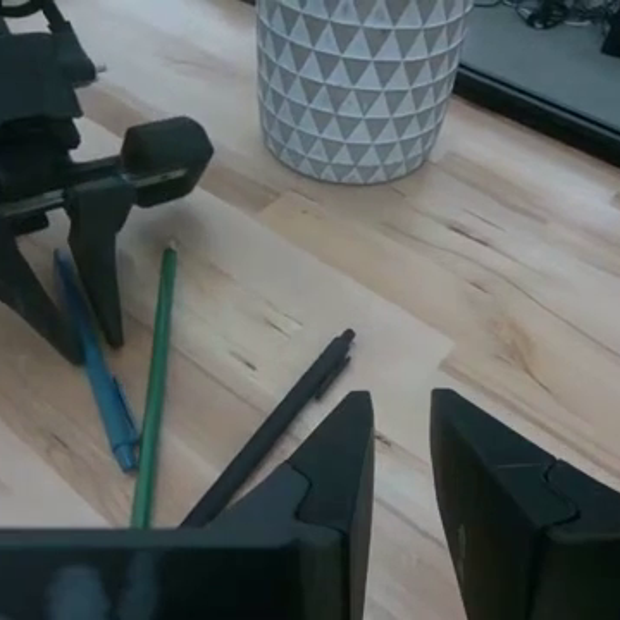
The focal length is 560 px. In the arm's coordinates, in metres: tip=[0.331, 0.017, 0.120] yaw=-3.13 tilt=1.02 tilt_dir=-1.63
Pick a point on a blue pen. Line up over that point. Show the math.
Blue pen: at (107, 388)
Spot straight below the gripper: (335, 575)
Gap right in the picture ≈ -0.110 m
Gap up in the picture ≈ 0.079 m
Picture right, in the arm's axes = (cos(yaw), sin(yaw)) = (cos(-3.13), sin(-3.13)) = (-1.000, -0.012)
Picture up, in the arm's axes = (-sin(yaw), cos(yaw)) = (0.012, -1.000)
Move = gap right * picture right + gap up * picture up = -0.110 * (-1.000, -0.012) + 0.079 * (0.012, -1.000) = (0.111, -0.078) m
Target = tip + move = (0.331, 0.017) + (0.111, -0.078) = (0.442, -0.061) m
Distance to move = sqrt(0.111^2 + (-0.078)^2) = 0.136 m
Lined up before moving (within 0.02 m)? 0.136 >= 0.02, so no
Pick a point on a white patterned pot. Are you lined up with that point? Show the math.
White patterned pot: at (359, 57)
Spot straight below the gripper: (335, 575)
Gap right in the picture ≈ 0.001 m
Gap up in the picture ≈ 0.249 m
Picture right, in the arm's axes = (cos(yaw), sin(yaw)) = (cos(-3.13), sin(-3.13)) = (-1.000, -0.012)
Picture up, in the arm's axes = (-sin(yaw), cos(yaw)) = (0.012, -1.000)
Move = gap right * picture right + gap up * picture up = 0.001 * (-1.000, -0.012) + 0.249 * (0.012, -1.000) = (0.002, -0.249) m
Target = tip + move = (0.331, 0.017) + (0.002, -0.249) = (0.333, -0.232) m
Distance to move = sqrt(0.002^2 + (-0.249)^2) = 0.249 m
Lined up (within 0.02 m)? 0.249 >= 0.02, so no
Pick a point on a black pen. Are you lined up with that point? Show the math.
Black pen: at (333, 360)
Spot straight below the gripper: (335, 575)
Gap right in the picture ≈ -0.003 m
Gap up in the picture ≈ 0.099 m
Picture right, in the arm's axes = (cos(yaw), sin(yaw)) = (cos(-3.13), sin(-3.13)) = (-1.000, -0.012)
Picture up, in the arm's axes = (-sin(yaw), cos(yaw)) = (0.012, -1.000)
Move = gap right * picture right + gap up * picture up = -0.003 * (-1.000, -0.012) + 0.099 * (0.012, -1.000) = (0.004, -0.099) m
Target = tip + move = (0.331, 0.017) + (0.004, -0.099) = (0.335, -0.082) m
Distance to move = sqrt(0.004^2 + (-0.099)^2) = 0.099 m
Lined up (within 0.02 m)? 0.099 >= 0.02, so no
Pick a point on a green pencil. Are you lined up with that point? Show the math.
Green pencil: at (157, 381)
Spot straight below the gripper: (335, 575)
Gap right in the picture ≈ -0.088 m
Gap up in the picture ≈ 0.085 m
Picture right, in the arm's axes = (cos(yaw), sin(yaw)) = (cos(-3.13), sin(-3.13)) = (-1.000, -0.012)
Picture up, in the arm's axes = (-sin(yaw), cos(yaw)) = (0.012, -1.000)
Move = gap right * picture right + gap up * picture up = -0.088 * (-1.000, -0.012) + 0.085 * (0.012, -1.000) = (0.089, -0.084) m
Target = tip + move = (0.331, 0.017) + (0.089, -0.084) = (0.420, -0.067) m
Distance to move = sqrt(0.089^2 + (-0.084)^2) = 0.122 m
Lined up (within 0.02 m)? 0.122 >= 0.02, so no
